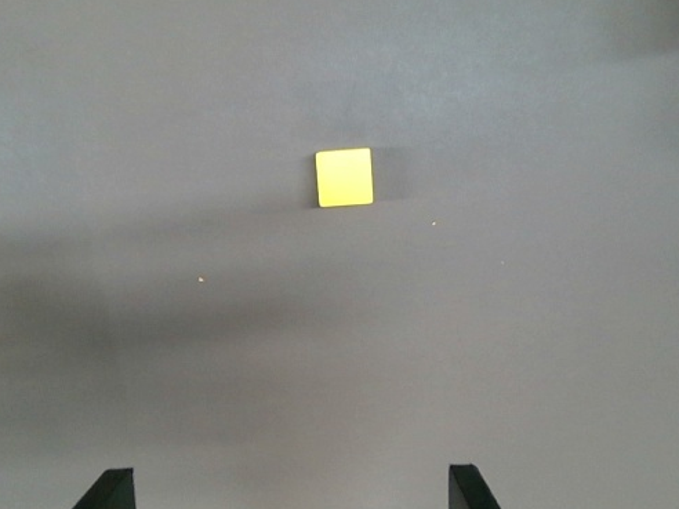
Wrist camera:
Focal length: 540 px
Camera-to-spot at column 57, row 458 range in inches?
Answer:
23.8
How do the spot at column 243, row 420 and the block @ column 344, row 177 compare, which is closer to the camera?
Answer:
block @ column 344, row 177
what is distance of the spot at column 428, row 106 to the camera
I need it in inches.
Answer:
20.3
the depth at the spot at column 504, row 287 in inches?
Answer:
21.7
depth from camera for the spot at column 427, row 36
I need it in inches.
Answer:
19.7
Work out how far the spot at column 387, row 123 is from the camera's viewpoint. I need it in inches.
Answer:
20.4
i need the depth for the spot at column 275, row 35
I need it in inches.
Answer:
19.8
